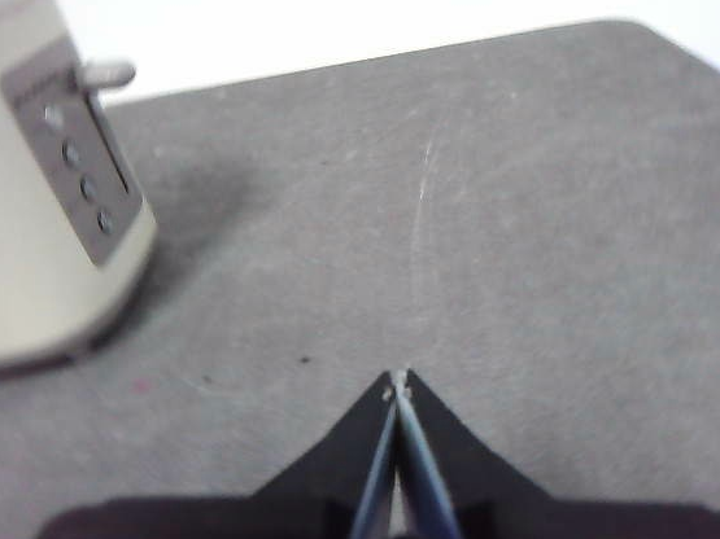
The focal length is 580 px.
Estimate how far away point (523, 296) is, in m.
0.327
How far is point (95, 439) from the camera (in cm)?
29.0
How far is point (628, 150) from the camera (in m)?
0.440
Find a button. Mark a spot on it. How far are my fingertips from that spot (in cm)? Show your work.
Where the fingertips would meet: at (403, 413), depth ≈ 12.3 cm
Button: at (108, 77), depth ≈ 32.7 cm
Forward = object depth - fingertip depth = 32.7 - 12.3 = 20.4 cm
Right of the fingertips ≈ -16.2 cm
Down from the fingertips ≈ -13.9 cm
Straight-line distance = √(forward² + right² + down²) = √(20.4² + (-16.2)² + (-13.9)²) = 29.5 cm
